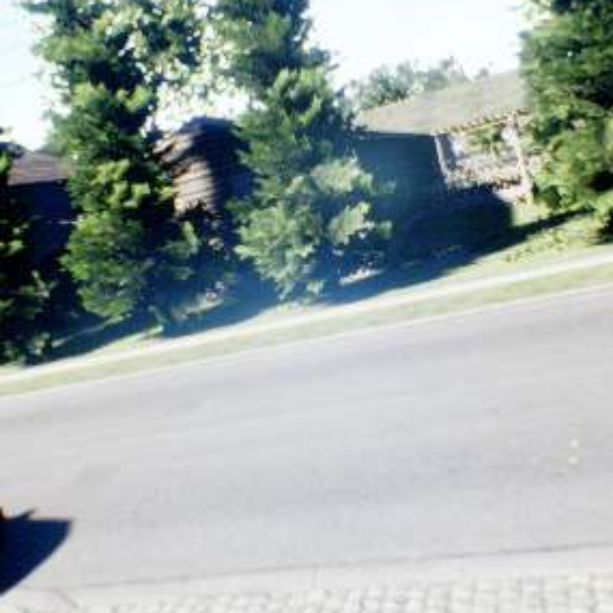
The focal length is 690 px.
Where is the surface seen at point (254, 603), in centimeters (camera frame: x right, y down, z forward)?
(-42, 251, 618)

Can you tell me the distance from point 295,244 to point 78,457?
904 cm

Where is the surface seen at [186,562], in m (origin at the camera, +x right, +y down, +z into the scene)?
(-1.19, 2.55, 7.29)

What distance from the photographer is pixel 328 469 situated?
853 centimetres

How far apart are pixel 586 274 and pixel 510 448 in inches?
320

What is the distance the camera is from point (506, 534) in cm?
610

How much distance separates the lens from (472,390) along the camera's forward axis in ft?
32.3

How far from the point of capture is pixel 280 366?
14.3 meters

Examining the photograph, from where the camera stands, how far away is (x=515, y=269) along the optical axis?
17084 millimetres

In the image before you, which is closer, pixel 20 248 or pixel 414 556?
pixel 414 556

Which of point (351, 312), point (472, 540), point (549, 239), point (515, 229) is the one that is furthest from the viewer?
point (515, 229)

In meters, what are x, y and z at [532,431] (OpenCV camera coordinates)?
(2.63, 1.41, 7.96)

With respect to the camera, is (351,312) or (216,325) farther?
(216,325)

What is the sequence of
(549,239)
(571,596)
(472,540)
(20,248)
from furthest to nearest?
1. (20,248)
2. (549,239)
3. (472,540)
4. (571,596)

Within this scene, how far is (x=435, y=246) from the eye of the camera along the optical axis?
85.1 feet

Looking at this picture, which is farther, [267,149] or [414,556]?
[267,149]

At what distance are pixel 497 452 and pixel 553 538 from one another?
1.87m

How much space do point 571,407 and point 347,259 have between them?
11815 mm

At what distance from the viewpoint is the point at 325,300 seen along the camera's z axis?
20.9m

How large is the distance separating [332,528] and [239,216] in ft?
45.8

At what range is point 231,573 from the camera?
22.3 feet

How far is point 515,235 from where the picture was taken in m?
23.7

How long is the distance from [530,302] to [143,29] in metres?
35.0
